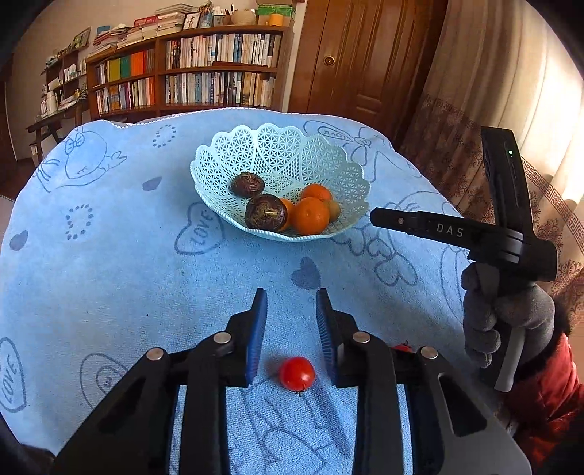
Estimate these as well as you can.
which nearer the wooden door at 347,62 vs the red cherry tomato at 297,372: The red cherry tomato
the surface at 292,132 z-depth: 0.321 m
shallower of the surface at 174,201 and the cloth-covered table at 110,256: The cloth-covered table at 110,256
